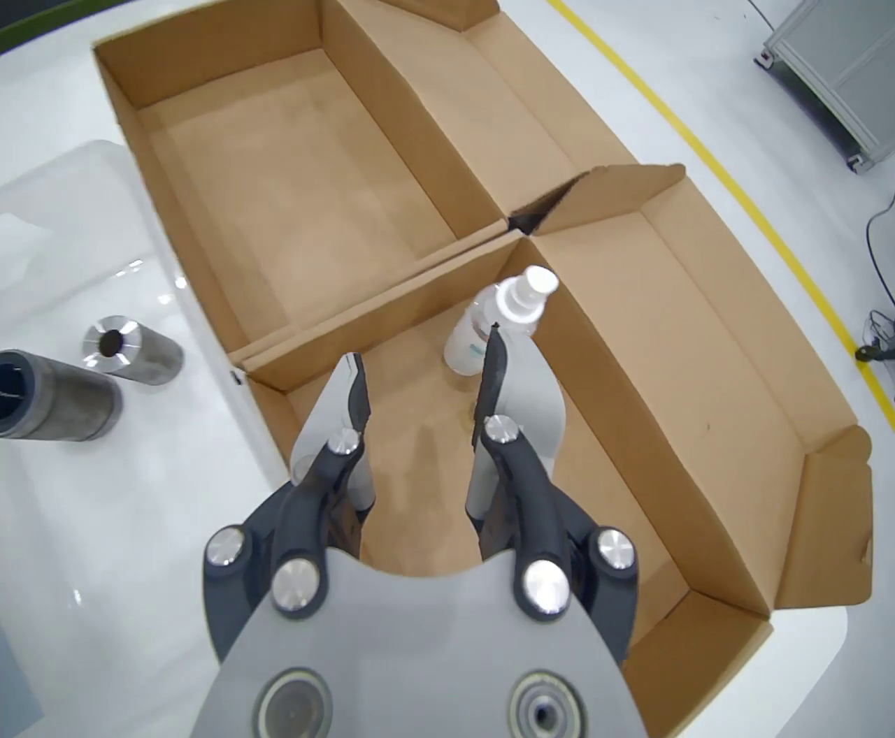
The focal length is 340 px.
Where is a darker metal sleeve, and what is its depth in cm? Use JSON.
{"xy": [56, 407], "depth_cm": 19.1}
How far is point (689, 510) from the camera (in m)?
0.227
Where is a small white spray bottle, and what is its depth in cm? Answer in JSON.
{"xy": [513, 300], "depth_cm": 16.5}
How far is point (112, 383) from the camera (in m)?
0.243
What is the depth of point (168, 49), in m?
0.280
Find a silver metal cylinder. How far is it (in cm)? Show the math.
Position in the image: (133, 350)
Endpoints: (126, 379), (141, 322)
Span in the image = sqrt((141 - 126)^2 + (379 - 322)^2) = 59 px
True span ≈ 3.9 cm
Distance = focal length * true span / span in the image = 340 * 3.9 / 59 = 22.5 cm
